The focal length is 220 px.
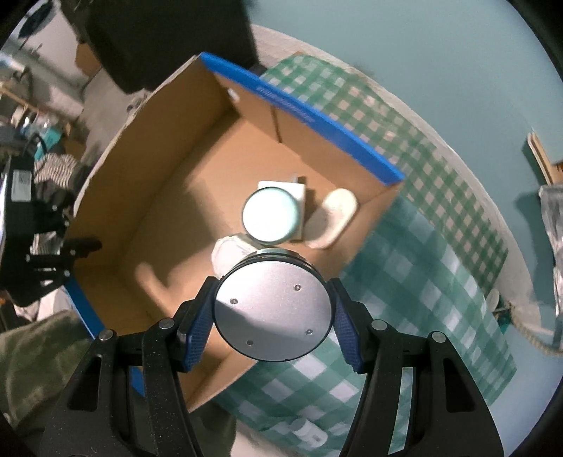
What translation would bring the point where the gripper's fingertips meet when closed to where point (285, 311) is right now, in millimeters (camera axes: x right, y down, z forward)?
(5, 5, -29)

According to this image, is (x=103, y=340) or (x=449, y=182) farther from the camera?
(x=449, y=182)

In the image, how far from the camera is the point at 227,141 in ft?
0.863

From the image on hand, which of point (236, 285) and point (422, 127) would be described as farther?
point (422, 127)

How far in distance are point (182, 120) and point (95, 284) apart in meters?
0.239

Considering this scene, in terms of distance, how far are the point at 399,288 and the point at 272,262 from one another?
211mm

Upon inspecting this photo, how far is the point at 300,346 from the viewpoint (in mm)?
101

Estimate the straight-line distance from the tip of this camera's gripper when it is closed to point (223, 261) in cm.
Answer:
10.5

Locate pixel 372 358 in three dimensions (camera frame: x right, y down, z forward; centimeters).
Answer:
(3.5, 4.7, 6.1)

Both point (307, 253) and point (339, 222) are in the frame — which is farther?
point (307, 253)

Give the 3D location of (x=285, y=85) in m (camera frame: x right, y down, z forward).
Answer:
(0.044, -0.485, 0.624)

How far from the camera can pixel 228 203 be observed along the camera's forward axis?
25.6 centimetres

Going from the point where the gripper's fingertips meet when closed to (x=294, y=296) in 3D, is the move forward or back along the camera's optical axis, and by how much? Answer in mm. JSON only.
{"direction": "back", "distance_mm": 30}

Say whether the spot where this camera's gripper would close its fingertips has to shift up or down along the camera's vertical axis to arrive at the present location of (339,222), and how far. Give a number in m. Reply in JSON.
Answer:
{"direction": "up", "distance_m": 0.041}

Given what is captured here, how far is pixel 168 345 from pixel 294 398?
26.0 cm

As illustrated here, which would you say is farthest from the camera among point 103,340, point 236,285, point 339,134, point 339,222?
point 339,222

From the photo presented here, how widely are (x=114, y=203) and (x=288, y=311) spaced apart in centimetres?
23.3

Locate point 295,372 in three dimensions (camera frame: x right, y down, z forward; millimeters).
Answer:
(29, 185, 232)

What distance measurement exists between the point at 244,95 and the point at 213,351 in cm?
30.8

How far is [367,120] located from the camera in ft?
1.921

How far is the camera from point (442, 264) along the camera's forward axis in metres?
0.221

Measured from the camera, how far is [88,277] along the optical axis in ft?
0.681

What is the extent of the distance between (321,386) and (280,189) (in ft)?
0.841

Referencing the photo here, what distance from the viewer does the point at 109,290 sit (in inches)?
8.87

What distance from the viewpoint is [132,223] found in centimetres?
25.8

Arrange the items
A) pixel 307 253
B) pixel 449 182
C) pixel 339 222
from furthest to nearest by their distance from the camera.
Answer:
pixel 449 182 → pixel 307 253 → pixel 339 222

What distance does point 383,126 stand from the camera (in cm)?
57.1
